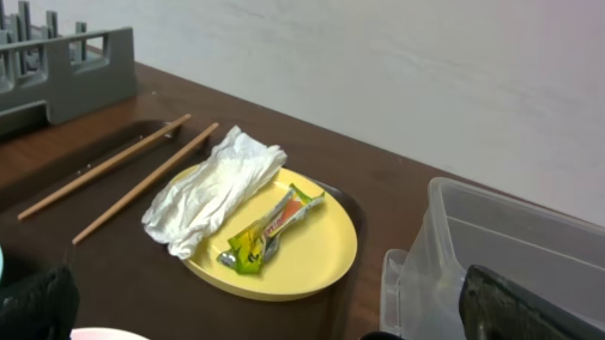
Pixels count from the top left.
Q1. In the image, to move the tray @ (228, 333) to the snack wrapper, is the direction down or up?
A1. up

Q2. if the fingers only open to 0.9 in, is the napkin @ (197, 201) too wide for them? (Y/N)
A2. Y

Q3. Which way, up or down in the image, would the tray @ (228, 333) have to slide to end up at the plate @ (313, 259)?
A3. up

